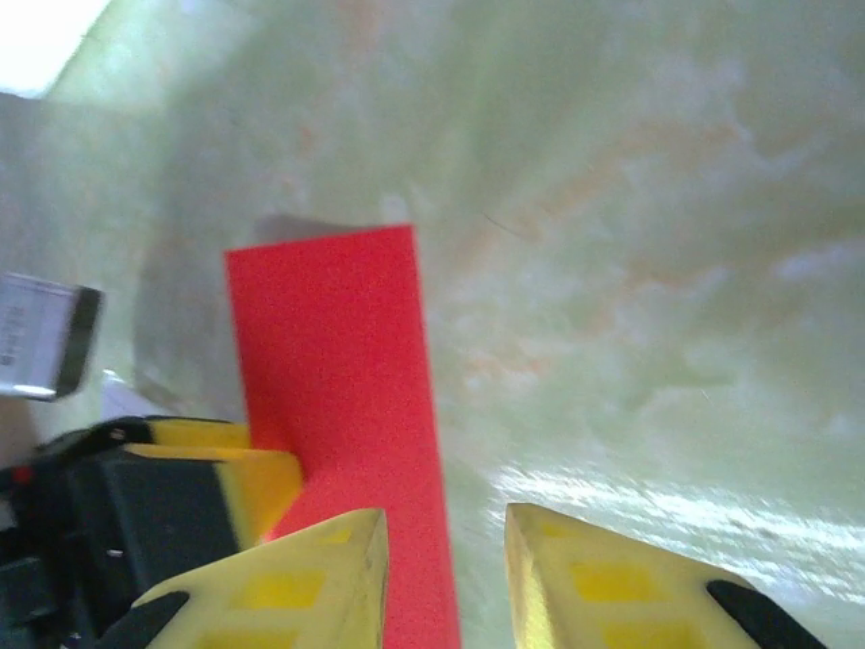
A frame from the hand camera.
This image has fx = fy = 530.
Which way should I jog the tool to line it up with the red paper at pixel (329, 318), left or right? left
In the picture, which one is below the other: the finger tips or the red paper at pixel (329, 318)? the finger tips
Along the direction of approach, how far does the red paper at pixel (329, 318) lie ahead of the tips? 5 inches
